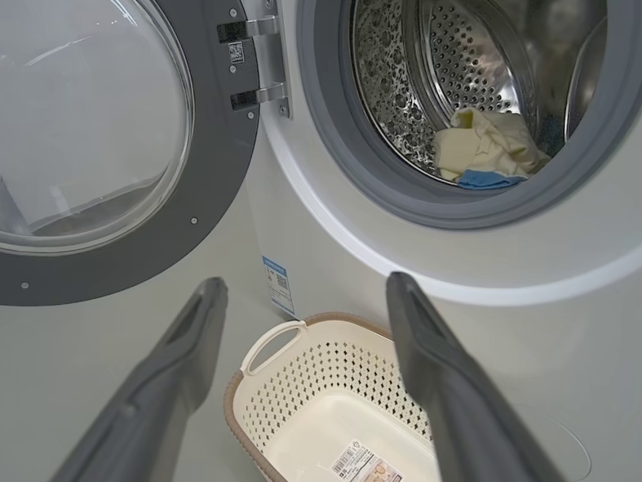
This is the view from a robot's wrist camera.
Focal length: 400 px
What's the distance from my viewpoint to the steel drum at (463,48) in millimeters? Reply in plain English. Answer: The steel drum at (463,48) is at a depth of 613 mm.
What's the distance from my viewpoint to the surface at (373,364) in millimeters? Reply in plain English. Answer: The surface at (373,364) is at a depth of 567 mm.
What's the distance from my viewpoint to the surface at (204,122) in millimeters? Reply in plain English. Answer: The surface at (204,122) is at a depth of 445 mm.
